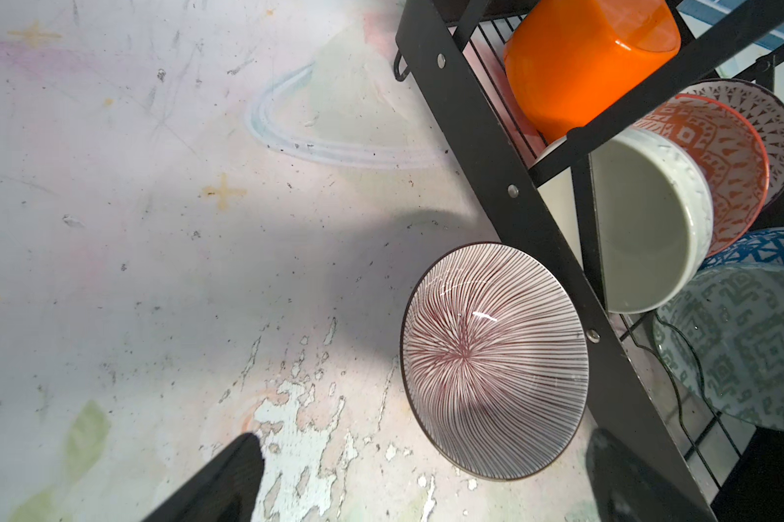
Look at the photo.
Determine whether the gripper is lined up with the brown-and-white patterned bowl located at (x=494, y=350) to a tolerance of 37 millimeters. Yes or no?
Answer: no
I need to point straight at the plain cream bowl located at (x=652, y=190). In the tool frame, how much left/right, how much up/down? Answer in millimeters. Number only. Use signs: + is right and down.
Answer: 122, -38
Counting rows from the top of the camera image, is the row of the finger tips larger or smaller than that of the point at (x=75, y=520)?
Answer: smaller
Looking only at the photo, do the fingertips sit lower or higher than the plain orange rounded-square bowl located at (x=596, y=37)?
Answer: lower
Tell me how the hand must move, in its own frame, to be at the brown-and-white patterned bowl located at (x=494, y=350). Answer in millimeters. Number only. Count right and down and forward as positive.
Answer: 52, 68, 112
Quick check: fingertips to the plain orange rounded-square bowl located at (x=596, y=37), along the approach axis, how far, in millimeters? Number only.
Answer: 178
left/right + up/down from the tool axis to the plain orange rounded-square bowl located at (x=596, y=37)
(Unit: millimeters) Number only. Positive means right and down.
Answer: 112, -107
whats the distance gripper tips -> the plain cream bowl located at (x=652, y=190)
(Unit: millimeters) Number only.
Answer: 165
